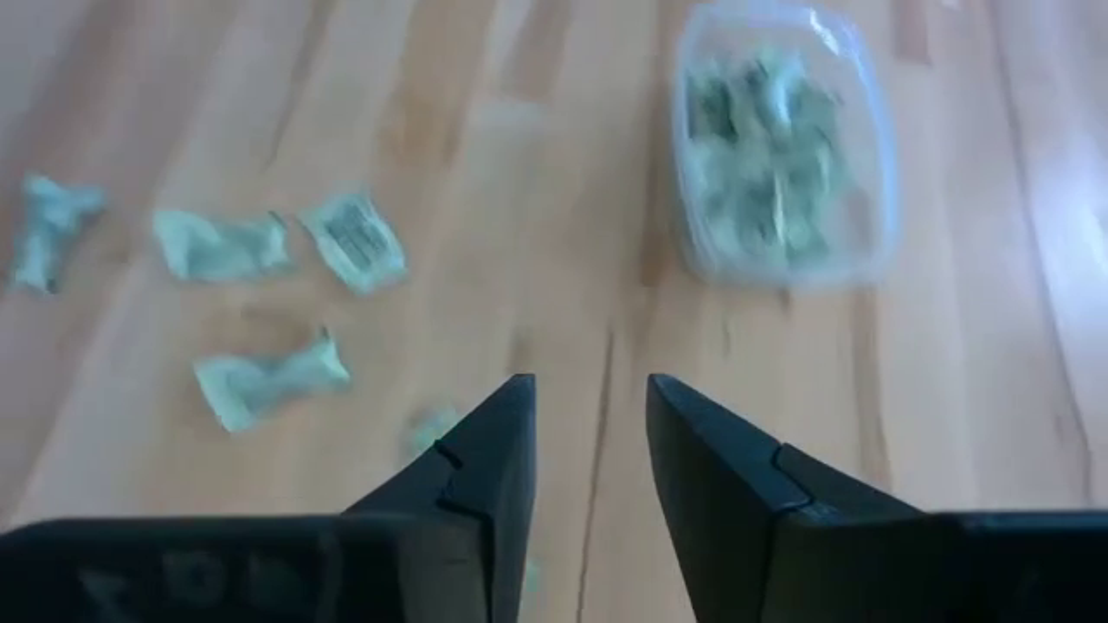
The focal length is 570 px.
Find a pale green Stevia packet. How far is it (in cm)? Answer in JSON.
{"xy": [359, 248], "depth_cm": 25.9}
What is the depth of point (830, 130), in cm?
25.5
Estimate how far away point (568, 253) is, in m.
0.27
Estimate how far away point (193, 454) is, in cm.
22.7
